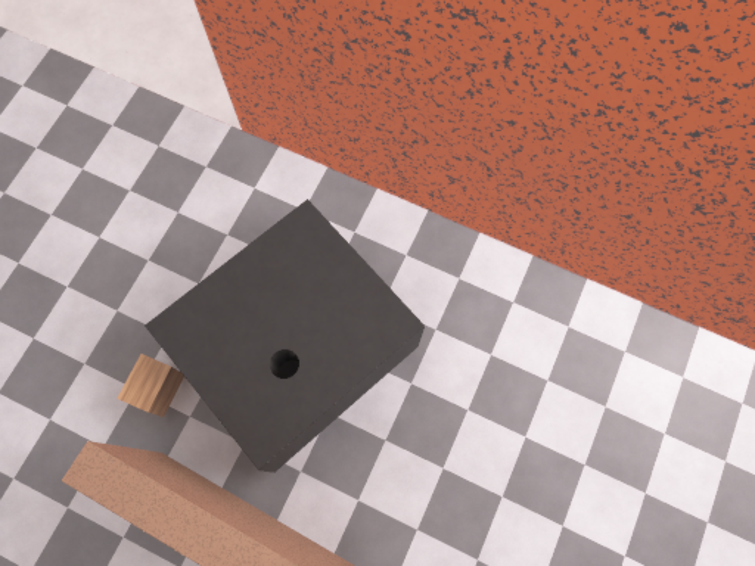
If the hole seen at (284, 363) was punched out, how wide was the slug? 0.02 meters
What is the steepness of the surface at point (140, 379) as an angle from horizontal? 0°
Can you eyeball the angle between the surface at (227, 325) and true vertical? 90°
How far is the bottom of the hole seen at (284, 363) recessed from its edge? 0.04 meters
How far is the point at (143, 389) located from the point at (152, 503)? 0.14 meters
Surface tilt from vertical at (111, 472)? 90°
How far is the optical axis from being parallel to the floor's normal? 18°
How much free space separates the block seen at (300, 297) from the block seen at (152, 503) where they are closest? 0.03 meters
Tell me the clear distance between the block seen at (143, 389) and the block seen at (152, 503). 0.03 meters
